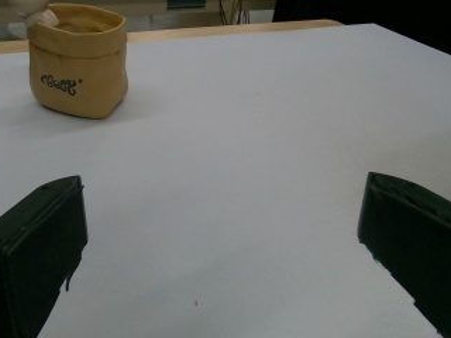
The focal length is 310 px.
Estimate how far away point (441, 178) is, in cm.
26.7
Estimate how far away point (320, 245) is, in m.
0.201
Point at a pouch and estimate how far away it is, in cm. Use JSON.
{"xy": [79, 59], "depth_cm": 23.9}
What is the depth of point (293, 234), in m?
0.206
